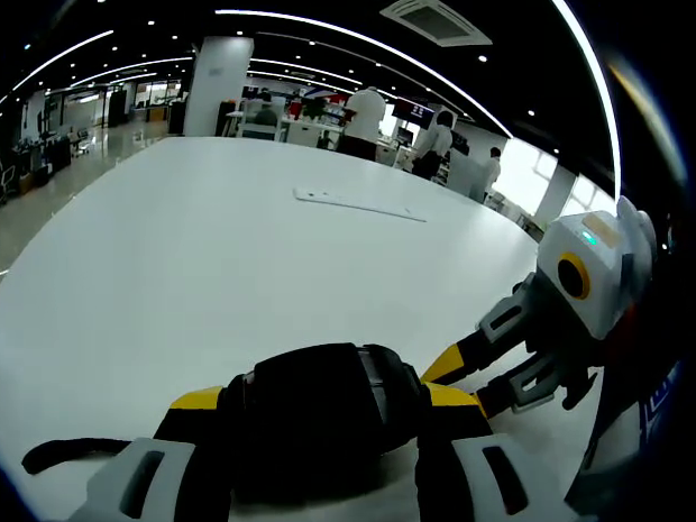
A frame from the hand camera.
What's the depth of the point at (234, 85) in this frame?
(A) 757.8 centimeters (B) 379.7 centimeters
B

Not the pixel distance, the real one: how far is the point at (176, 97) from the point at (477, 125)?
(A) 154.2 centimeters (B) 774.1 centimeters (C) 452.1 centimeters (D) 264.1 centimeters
B

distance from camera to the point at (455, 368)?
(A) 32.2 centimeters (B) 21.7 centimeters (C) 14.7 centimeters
C

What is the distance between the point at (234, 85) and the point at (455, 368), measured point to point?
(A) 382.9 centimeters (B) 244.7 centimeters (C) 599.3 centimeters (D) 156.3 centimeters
C

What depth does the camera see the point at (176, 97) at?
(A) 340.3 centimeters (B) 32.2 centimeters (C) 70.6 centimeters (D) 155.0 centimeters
A

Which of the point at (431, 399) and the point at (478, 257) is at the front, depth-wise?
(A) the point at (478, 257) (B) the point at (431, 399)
B

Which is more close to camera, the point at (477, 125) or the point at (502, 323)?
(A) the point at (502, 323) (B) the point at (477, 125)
A

